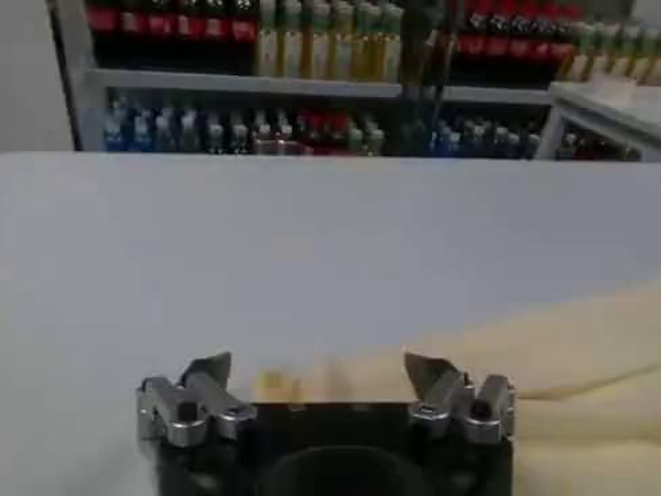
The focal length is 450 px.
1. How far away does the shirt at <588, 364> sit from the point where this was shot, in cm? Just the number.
33.2
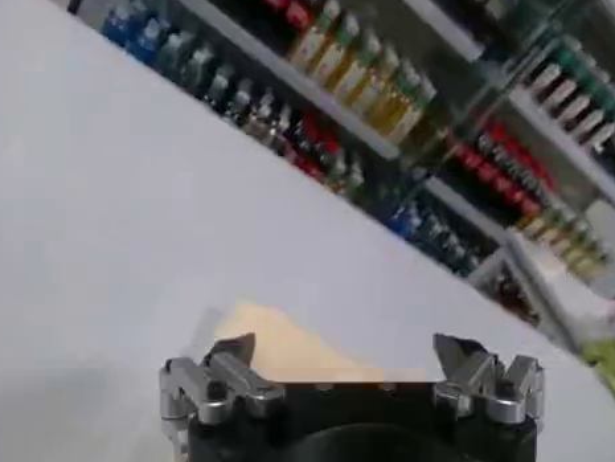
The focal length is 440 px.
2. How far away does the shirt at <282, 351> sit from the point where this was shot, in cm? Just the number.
30.9
